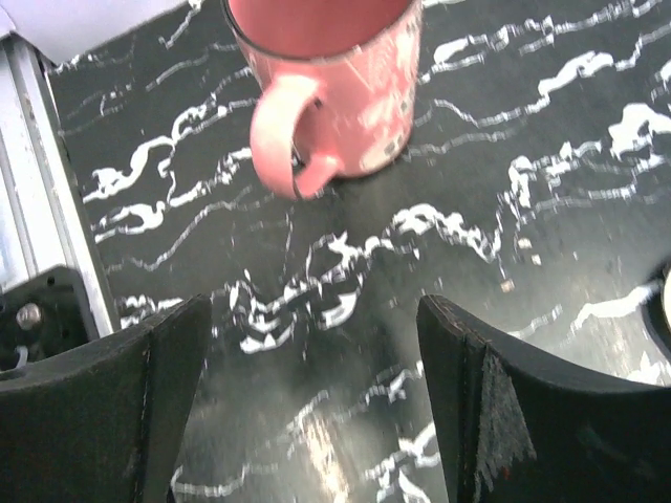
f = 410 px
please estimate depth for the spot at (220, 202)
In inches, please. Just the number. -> 11.1
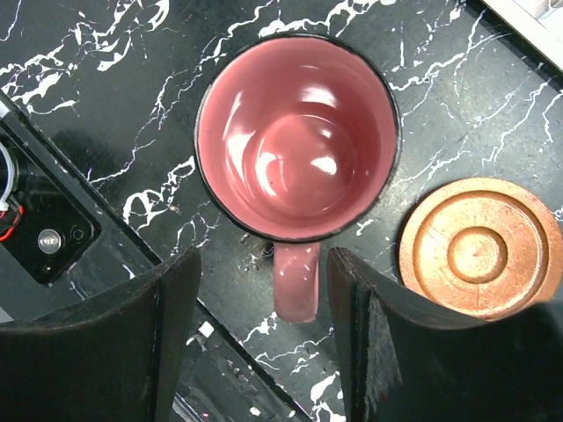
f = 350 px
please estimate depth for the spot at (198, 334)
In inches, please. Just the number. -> 10.8
